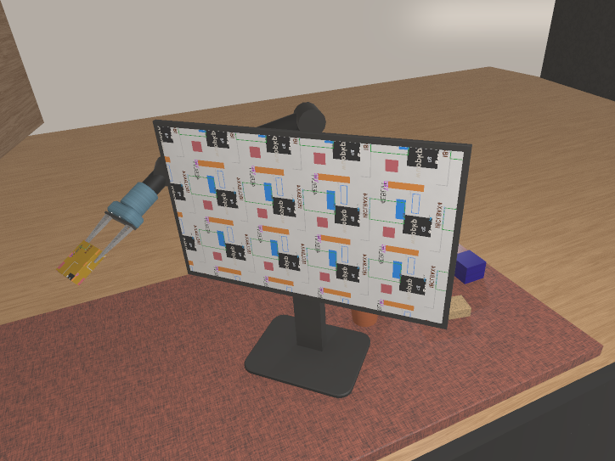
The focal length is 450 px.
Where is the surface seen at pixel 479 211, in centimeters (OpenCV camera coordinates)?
(105.6, -11.5, 271.3)

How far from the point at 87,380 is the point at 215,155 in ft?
1.684

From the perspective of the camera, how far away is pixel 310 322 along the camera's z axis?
0.857 meters

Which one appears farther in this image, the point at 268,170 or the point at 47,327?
the point at 47,327

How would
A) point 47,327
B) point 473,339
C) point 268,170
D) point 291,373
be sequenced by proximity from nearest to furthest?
point 268,170 → point 291,373 → point 473,339 → point 47,327

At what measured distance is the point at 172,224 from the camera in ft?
9.141

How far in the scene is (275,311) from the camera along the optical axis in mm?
1014

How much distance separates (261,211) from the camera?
75.7 centimetres

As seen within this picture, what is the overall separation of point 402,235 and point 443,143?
0.156 meters

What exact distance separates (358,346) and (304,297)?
0.170m

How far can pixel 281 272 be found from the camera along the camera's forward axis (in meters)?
0.808

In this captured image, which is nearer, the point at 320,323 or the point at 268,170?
the point at 268,170

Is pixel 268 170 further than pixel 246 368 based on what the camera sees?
No

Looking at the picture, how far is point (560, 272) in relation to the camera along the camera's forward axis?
2147 millimetres

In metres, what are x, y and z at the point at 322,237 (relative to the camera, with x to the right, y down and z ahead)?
(0.025, 0.011, 0.734)

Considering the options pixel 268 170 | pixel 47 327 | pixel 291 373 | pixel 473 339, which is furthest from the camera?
pixel 47 327

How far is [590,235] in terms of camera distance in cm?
241.3

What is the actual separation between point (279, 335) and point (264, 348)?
4.5 centimetres

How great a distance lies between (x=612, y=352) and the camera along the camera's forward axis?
5.549 feet

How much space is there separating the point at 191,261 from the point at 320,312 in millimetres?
275

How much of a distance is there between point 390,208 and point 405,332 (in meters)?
0.376

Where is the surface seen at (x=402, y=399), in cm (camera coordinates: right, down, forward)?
(16.8, 30.0, 78.7)

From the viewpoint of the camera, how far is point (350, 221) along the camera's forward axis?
69.8 cm
